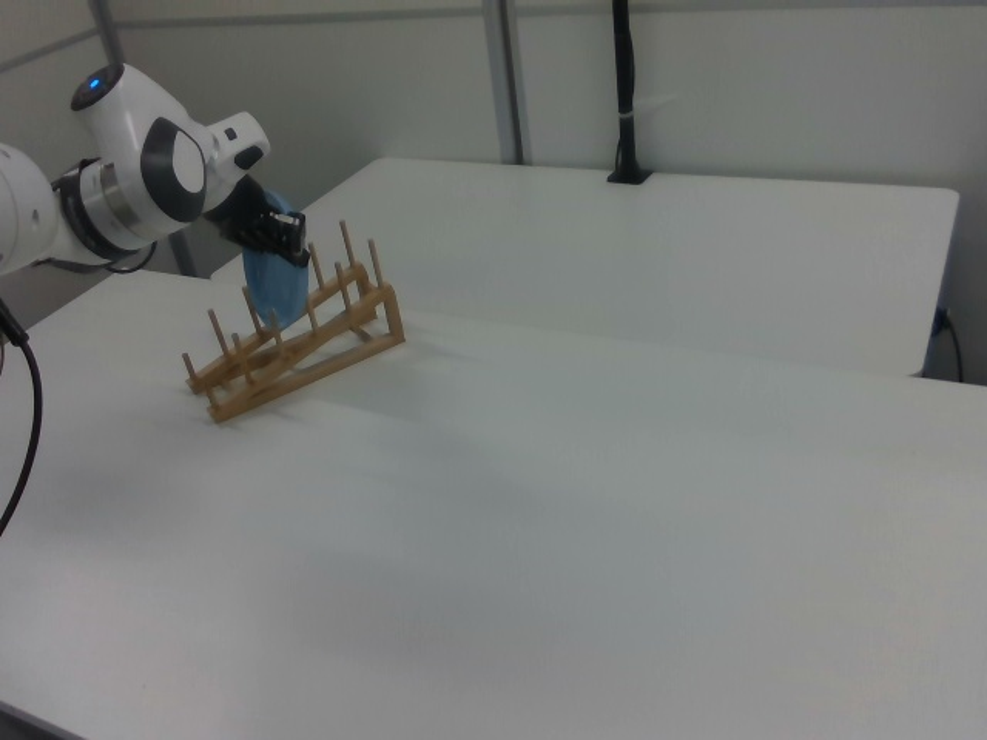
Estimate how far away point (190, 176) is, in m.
0.962
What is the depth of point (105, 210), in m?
0.939
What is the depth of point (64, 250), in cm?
94.8
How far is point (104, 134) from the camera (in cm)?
93.9
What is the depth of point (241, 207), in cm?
110.2
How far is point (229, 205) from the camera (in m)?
1.091
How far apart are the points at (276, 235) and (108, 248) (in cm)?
24.4
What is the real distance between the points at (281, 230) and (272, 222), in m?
0.047
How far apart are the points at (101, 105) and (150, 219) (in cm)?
12.2
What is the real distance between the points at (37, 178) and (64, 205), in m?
0.214
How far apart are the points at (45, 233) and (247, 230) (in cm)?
42.3
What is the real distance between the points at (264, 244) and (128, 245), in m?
0.240
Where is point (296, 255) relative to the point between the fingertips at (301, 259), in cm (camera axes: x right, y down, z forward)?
-0.1, -0.3, -2.7
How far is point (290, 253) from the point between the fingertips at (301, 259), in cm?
3.6
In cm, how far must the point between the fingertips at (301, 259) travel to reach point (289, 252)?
4.5
